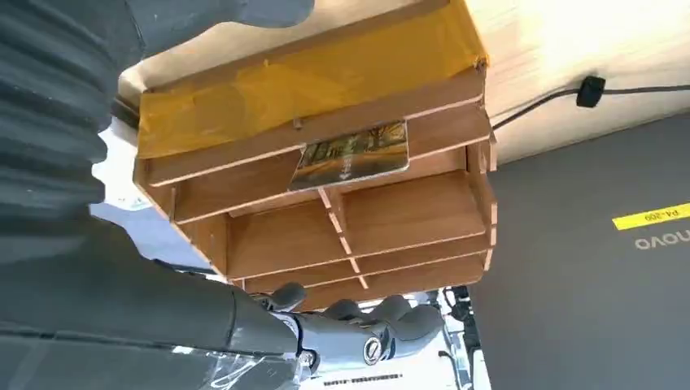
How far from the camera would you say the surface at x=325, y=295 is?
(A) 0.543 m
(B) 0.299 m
B
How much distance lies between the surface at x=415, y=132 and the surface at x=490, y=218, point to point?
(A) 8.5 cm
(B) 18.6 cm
A
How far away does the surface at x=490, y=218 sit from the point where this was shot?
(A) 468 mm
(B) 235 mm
B
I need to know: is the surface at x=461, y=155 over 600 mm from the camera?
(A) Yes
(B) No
B
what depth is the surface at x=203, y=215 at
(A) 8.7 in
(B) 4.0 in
A
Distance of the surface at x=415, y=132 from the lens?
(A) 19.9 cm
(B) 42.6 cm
A
